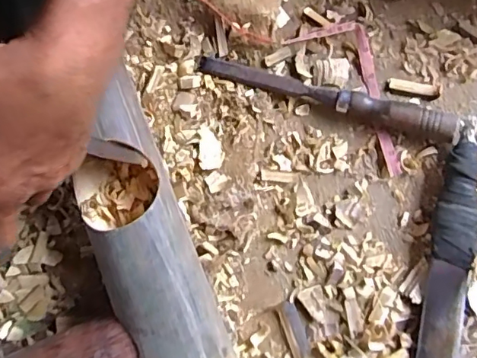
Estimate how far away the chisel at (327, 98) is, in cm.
46.7
